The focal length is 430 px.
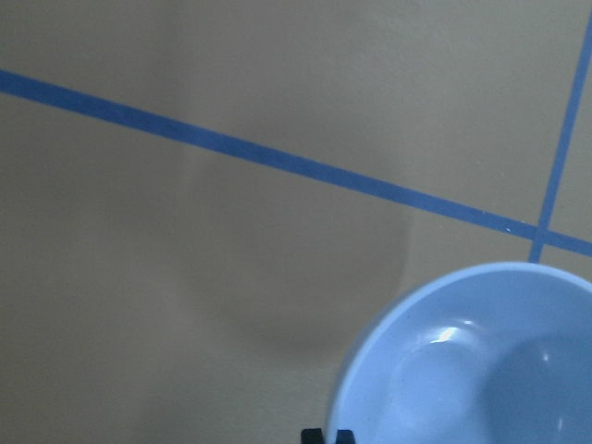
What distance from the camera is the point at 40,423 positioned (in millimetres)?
214

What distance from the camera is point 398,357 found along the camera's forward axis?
0.668 ft

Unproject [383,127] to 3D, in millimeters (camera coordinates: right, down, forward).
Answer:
(51, -57, 252)

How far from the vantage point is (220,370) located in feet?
0.782

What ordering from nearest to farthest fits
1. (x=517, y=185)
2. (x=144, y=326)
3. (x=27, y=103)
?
(x=27, y=103)
(x=144, y=326)
(x=517, y=185)

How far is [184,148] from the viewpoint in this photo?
0.723ft

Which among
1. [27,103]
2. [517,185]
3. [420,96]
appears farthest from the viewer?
[517,185]

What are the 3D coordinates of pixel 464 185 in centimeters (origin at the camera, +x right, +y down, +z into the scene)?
(10.7, -2.4, 27.3)

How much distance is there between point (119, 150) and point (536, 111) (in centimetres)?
25.9

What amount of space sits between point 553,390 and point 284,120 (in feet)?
0.615

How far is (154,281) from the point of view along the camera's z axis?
0.223 meters

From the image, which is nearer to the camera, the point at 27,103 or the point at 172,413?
the point at 27,103

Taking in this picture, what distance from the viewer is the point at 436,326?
0.673 ft

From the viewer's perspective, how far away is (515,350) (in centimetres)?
20.4

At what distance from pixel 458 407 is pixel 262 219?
13.6cm

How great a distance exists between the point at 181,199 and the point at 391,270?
0.433ft

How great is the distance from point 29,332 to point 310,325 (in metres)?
0.146

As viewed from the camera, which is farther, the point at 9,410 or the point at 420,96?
the point at 420,96

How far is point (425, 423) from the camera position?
0.204 m

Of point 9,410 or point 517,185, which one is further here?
point 517,185

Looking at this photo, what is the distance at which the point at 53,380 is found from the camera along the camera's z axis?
8.43 inches

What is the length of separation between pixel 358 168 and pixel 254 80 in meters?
0.076

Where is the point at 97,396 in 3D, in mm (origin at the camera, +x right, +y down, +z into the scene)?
(-102, 89, 221)
